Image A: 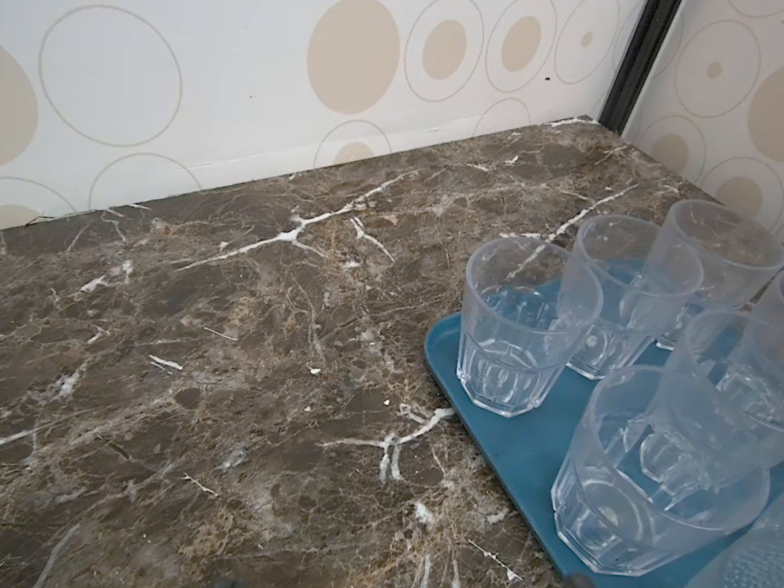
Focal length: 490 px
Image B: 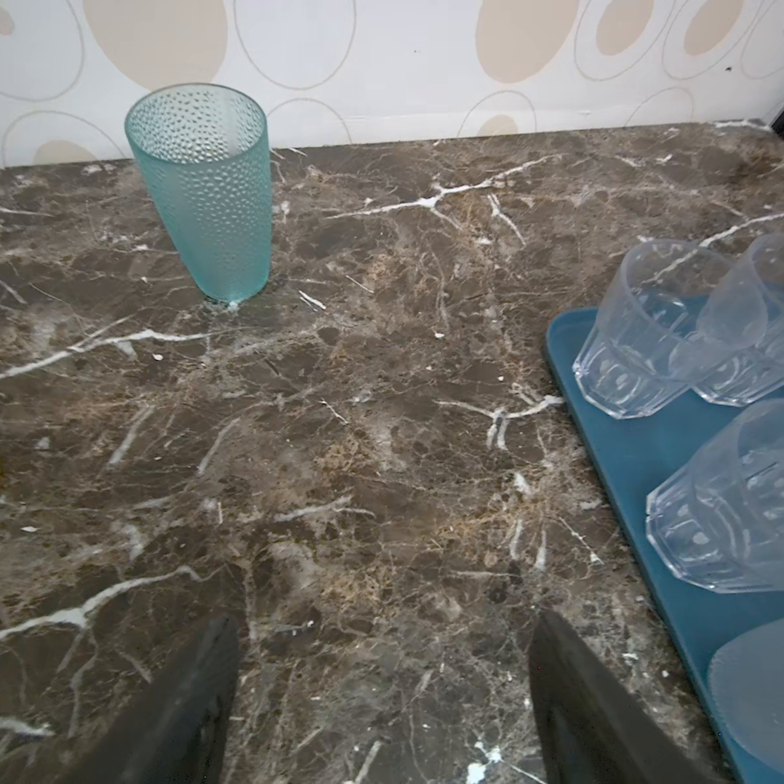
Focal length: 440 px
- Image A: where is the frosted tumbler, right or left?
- right
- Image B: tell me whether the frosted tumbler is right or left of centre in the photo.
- left
